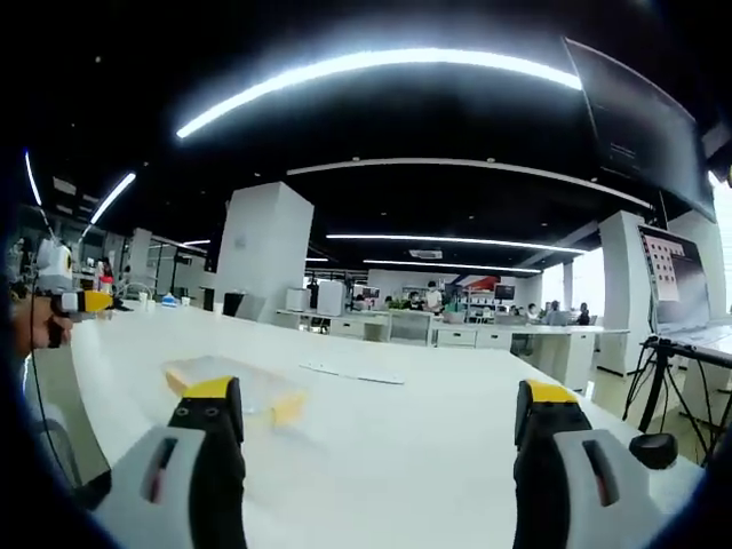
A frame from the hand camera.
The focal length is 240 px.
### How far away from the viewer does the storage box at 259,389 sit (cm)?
~24.8 centimeters.

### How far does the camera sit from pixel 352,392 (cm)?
~47.7 centimeters.

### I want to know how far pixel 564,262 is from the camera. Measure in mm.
~4708 millimeters.

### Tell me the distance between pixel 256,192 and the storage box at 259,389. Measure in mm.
~3692 millimeters.

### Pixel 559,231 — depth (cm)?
~379.3 centimeters.

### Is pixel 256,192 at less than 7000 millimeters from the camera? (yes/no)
Yes.

